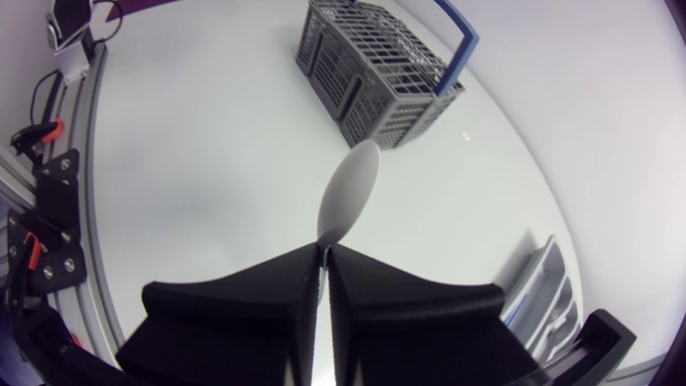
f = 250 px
### How far back is pixel (165, 170) relative to the blue handle seen at (469, 41), as seen by the camera? Report lengths in cm.
4.2

### Pixel (286, 26) is how far from the blue handle seen at (469, 41)? Report lengths in cm.
38.6

### What is the depth value of pixel (179, 156)? Report lengths in cm.
25.9

### Report the depth value at pixel (313, 163). Report lengths in cm.
31.6

### From the camera, how far is pixel (286, 26)? Report lengths in cm.
43.2

### Looking at this photo, what's the depth of pixel (437, 241)? Report lengths in cm.
33.0

### From the camera, how far is pixel (133, 59)? Report lengths in cm.
28.5

